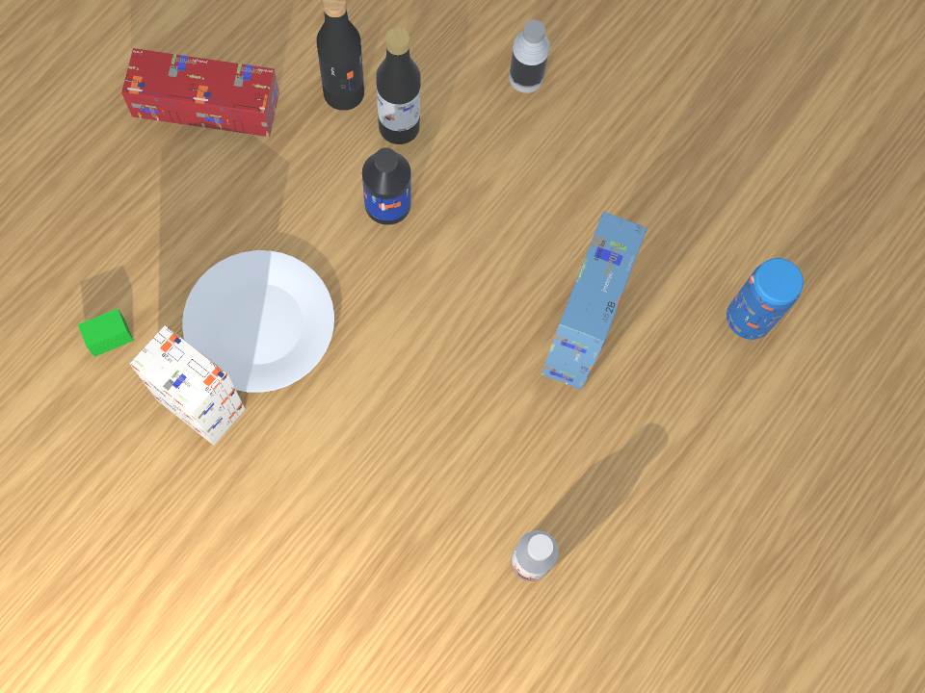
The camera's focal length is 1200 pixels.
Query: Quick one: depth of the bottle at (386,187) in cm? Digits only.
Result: 159
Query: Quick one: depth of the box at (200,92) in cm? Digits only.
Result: 167
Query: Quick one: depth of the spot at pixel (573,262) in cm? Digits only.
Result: 169
